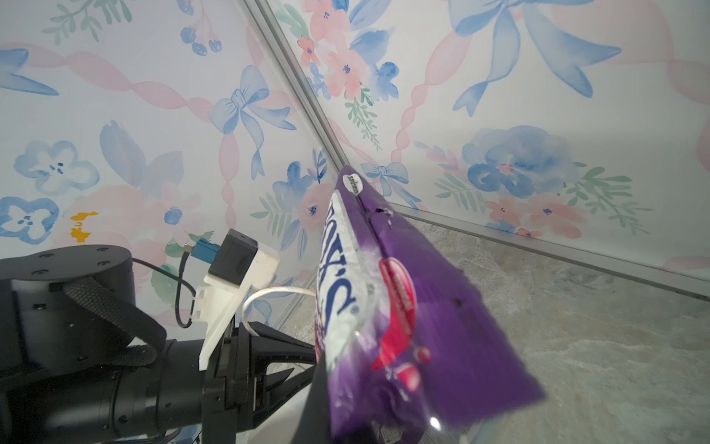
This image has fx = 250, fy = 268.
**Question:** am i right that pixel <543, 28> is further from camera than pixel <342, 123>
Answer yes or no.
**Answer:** No

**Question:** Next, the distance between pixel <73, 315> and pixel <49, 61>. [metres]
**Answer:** 0.372

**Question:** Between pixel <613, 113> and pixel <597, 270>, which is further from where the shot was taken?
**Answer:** pixel <597, 270>

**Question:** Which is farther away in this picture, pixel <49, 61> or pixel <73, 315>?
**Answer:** pixel <49, 61>

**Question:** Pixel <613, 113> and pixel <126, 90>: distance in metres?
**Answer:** 0.643

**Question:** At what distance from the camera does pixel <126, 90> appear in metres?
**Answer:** 0.377

